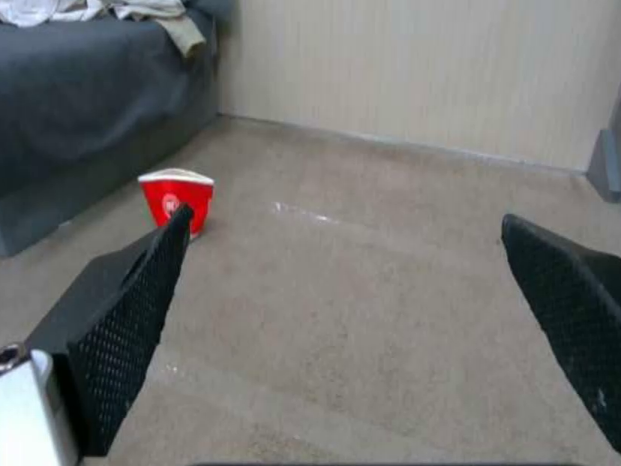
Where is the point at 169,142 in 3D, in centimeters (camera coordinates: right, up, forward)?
(-40.0, 19.2, 105.2)

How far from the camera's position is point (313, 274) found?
0.69 m

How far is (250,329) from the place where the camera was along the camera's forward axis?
59.2cm

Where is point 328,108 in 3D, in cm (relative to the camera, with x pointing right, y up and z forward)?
(6.1, 30.3, 118.9)

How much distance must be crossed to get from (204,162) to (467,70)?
76.7 cm

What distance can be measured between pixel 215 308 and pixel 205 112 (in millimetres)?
713

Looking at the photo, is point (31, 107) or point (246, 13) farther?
point (246, 13)

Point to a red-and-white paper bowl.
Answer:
(177, 198)

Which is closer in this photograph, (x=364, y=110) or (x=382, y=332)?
(x=382, y=332)

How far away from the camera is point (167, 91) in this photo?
0.95 metres

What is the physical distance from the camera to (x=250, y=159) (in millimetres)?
1056

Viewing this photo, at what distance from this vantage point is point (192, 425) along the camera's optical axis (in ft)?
1.55

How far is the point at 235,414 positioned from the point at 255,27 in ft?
3.14

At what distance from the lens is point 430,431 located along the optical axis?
1.525 feet

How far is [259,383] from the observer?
0.52 metres

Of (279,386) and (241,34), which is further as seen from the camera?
(241,34)

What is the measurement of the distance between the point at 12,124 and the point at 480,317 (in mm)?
839

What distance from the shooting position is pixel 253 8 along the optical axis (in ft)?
3.75
